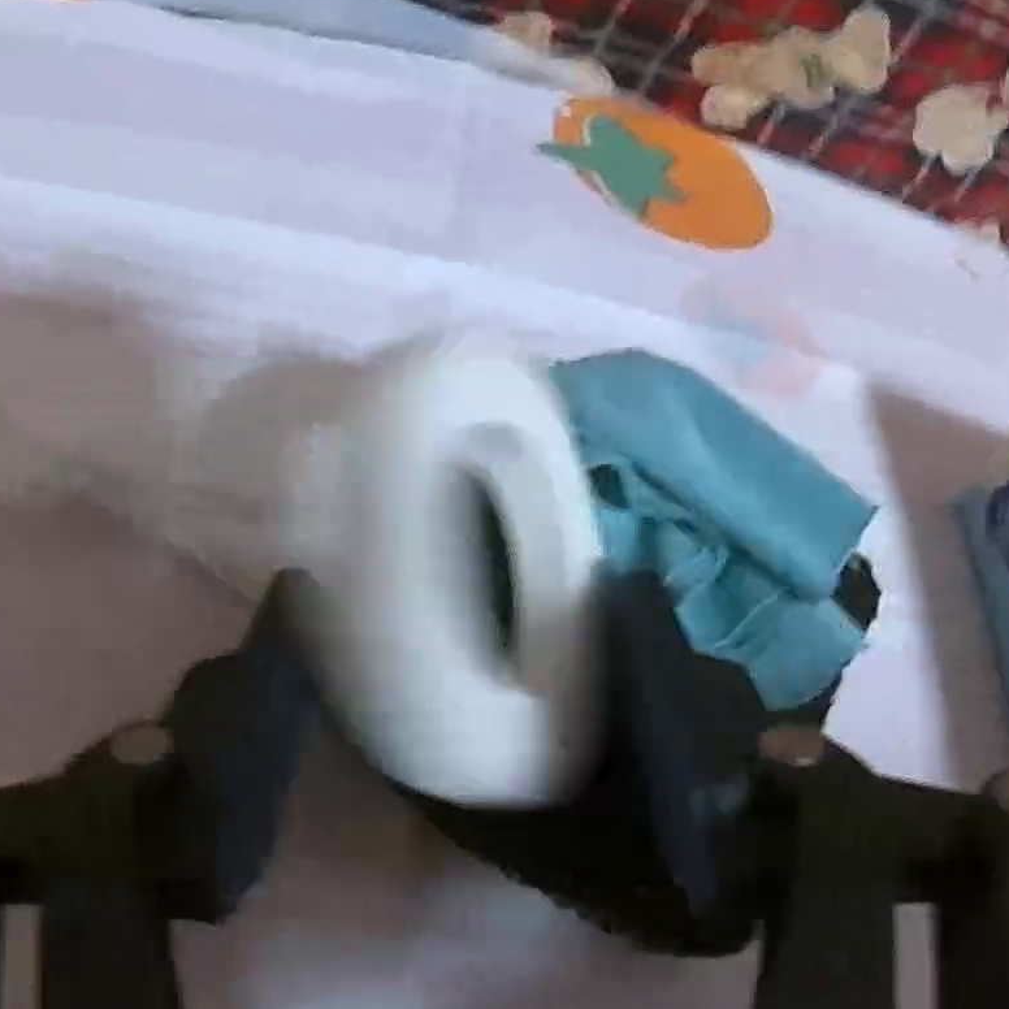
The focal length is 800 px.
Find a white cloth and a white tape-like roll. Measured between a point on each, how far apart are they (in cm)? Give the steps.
White cloth: at (215, 211), depth ≈ 19.5 cm
White tape-like roll: at (460, 717), depth ≈ 9.8 cm
Gap in the image plane ≈ 11.0 cm
Depth gap = 19.5 − 9.8 = 9.7 cm
Straight-line distance = √(gap in the image plane² + depth gap²) = √(11.0² + 9.7²) = 14.7 cm
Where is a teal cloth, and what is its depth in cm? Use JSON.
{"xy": [706, 499], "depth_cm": 12.4}
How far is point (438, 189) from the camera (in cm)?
22.6
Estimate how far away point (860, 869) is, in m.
0.057
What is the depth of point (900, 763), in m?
0.138
